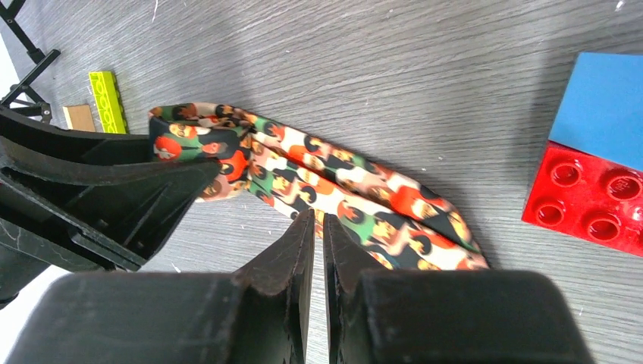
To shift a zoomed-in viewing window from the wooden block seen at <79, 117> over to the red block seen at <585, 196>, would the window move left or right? Right
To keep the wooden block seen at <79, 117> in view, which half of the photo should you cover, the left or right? Right
